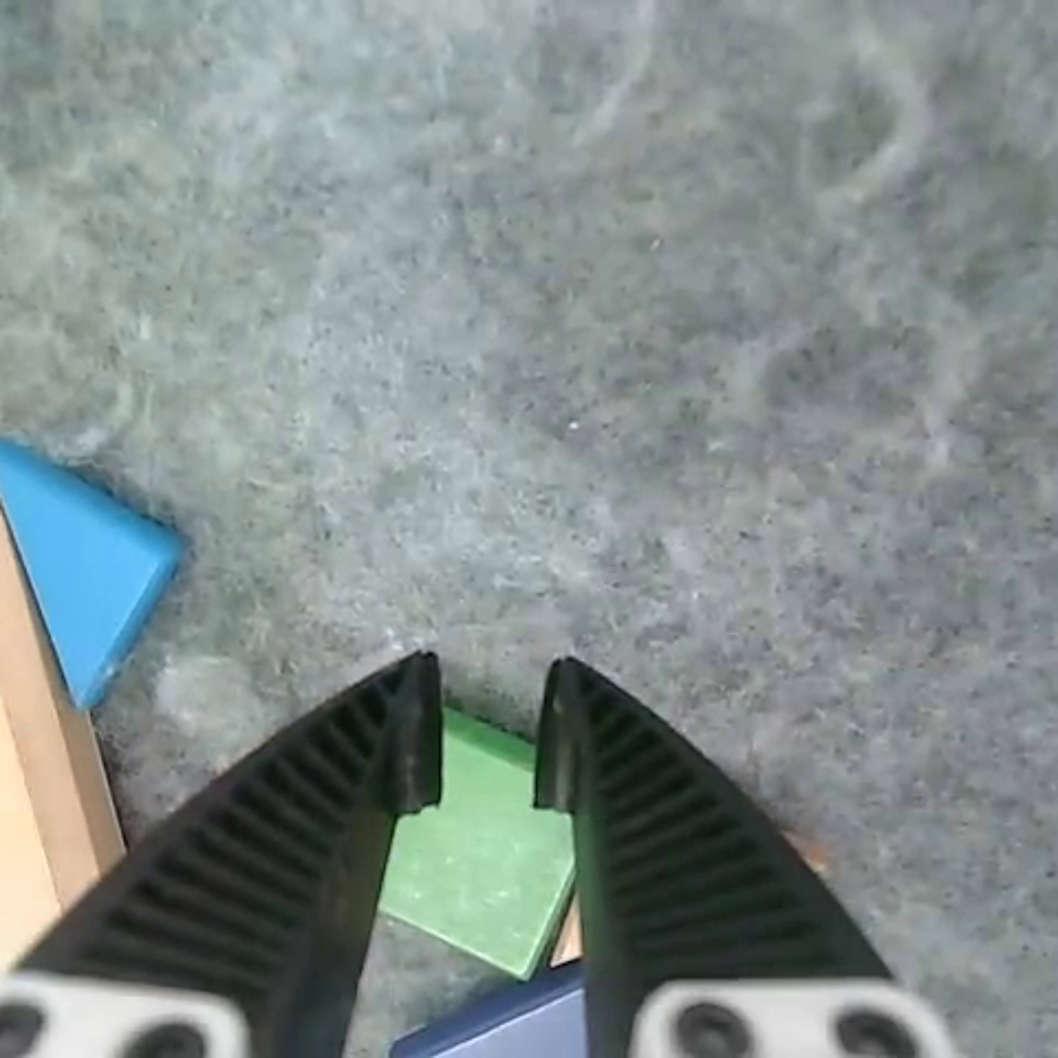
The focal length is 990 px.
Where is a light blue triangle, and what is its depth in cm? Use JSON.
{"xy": [84, 563], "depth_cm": 16.6}
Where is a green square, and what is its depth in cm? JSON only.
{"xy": [481, 871], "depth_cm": 16.5}
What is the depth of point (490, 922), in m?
0.17
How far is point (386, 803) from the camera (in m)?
0.12
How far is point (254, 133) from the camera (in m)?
0.15
